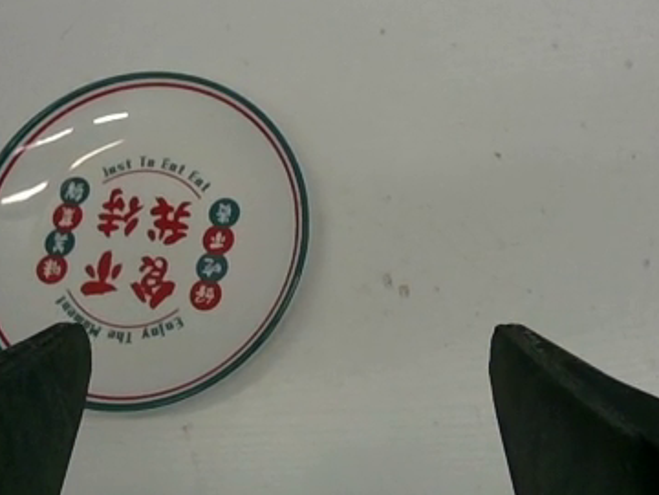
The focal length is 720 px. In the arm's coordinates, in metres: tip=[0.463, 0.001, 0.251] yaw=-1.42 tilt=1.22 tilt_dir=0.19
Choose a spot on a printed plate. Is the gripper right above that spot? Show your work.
Printed plate: pixel (140, 239)
Where the gripper would land: (359, 443)
Gap right in the picture: about -0.123 m
Gap up in the picture: about 0.115 m
Picture right, in the arm's axes = (cos(yaw), sin(yaw)) = (cos(-1.42), sin(-1.42)) = (0.150, -0.989)
Picture up, in the arm's axes = (-sin(yaw), cos(yaw)) = (0.989, 0.150)
Move = gap right * picture right + gap up * picture up = -0.123 * (0.150, -0.989) + 0.115 * (0.989, 0.150) = (0.095, 0.139) m
Target = tip + move = (0.463, 0.001) + (0.095, 0.139) = (0.558, 0.140) m
Distance to move = sqrt(0.095^2 + 0.139^2) = 0.168 m
Lined up (within 0.02 m)? 0.168 >= 0.02, so no
